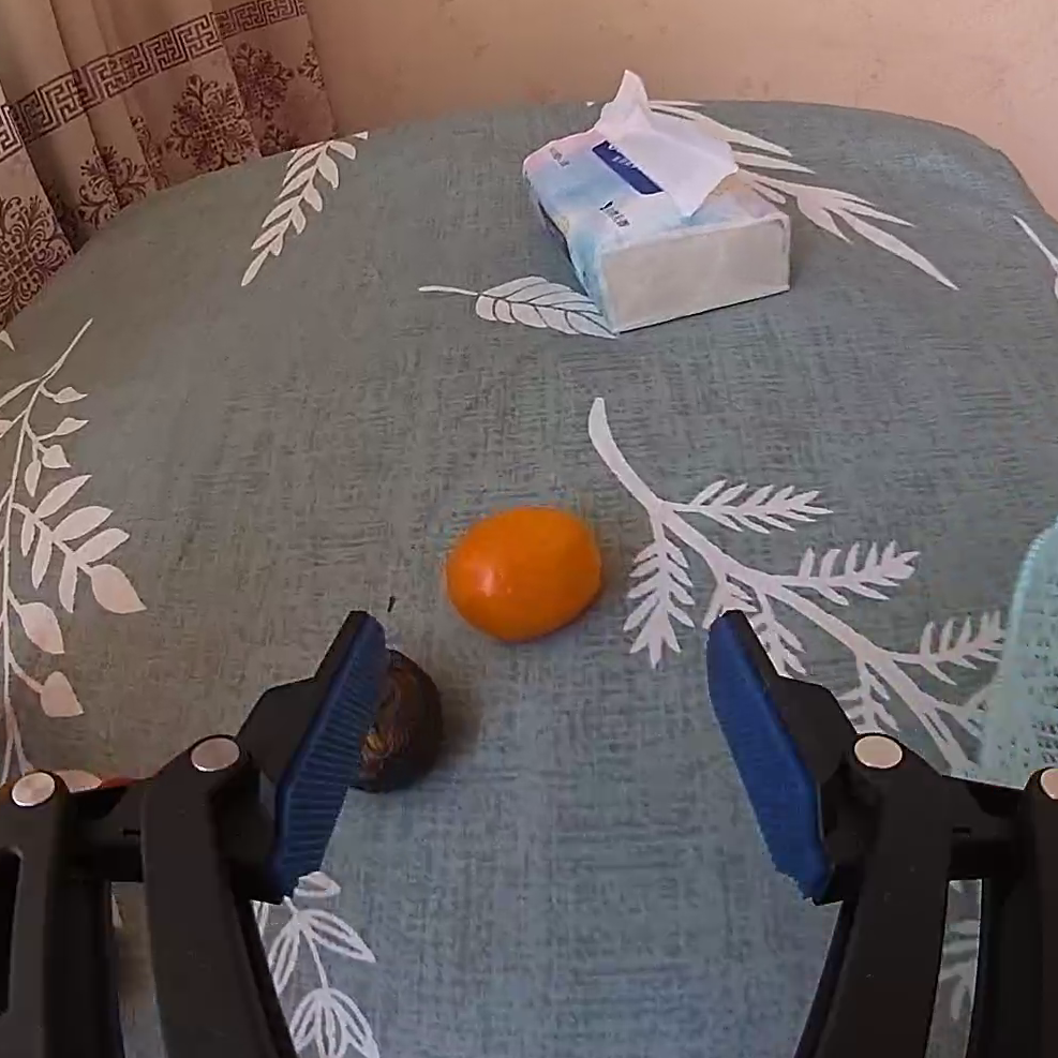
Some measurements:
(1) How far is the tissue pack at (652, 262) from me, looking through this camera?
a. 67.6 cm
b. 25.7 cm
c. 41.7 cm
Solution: b
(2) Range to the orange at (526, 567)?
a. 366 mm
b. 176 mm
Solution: b
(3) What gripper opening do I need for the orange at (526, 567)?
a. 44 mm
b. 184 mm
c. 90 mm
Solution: a
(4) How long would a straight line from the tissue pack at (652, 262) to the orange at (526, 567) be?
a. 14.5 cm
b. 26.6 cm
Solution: a
